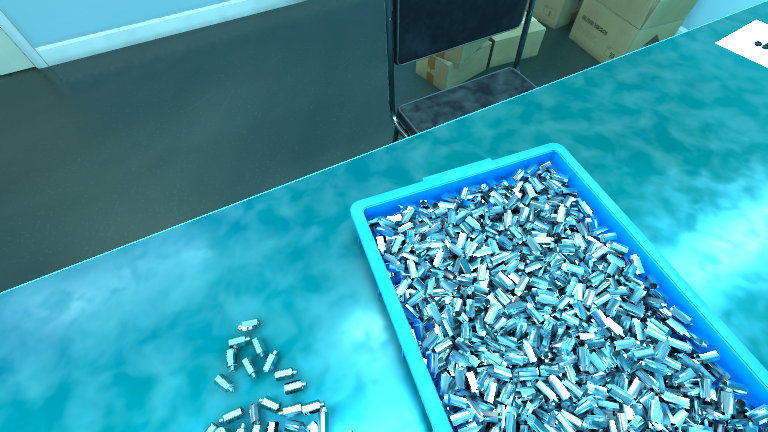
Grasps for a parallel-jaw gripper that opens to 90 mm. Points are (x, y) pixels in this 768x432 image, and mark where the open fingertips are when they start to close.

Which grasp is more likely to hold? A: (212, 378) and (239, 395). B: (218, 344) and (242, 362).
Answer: A

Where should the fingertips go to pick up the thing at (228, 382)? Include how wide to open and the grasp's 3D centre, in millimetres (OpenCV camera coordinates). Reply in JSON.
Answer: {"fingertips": [[213, 376], [241, 393]], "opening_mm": 37, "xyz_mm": [-159, 171, 368]}

